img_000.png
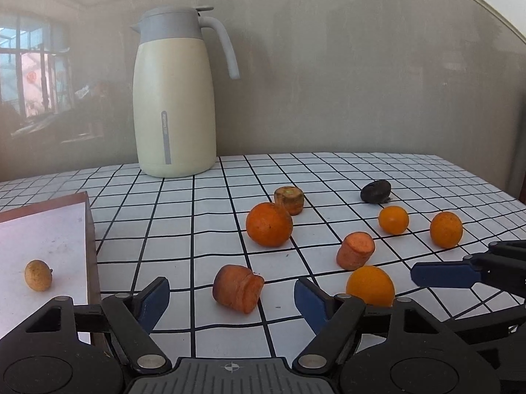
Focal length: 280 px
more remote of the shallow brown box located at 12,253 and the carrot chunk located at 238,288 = shallow brown box
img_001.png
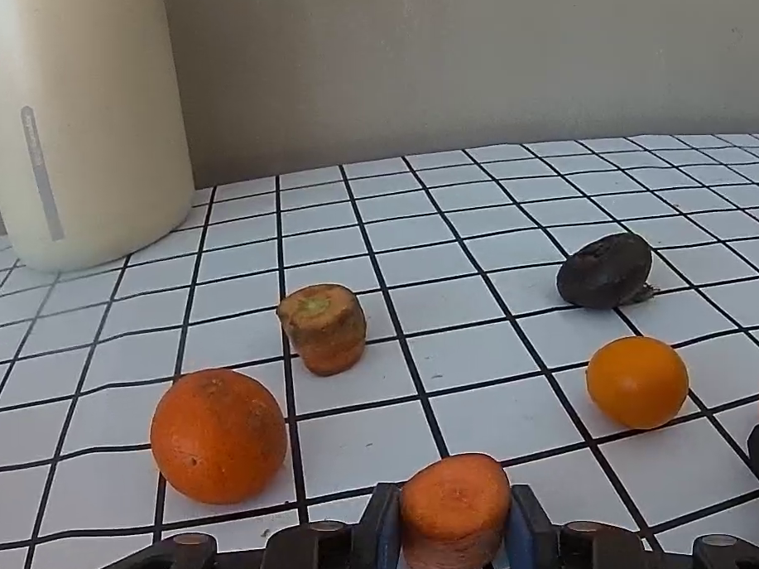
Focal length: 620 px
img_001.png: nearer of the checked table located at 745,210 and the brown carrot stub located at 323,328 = brown carrot stub
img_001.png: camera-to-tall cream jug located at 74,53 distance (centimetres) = 25.6
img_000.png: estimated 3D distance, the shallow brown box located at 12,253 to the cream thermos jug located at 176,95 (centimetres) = 29.3
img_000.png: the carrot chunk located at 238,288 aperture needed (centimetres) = 3.1
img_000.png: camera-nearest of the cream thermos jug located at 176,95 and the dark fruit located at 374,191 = dark fruit
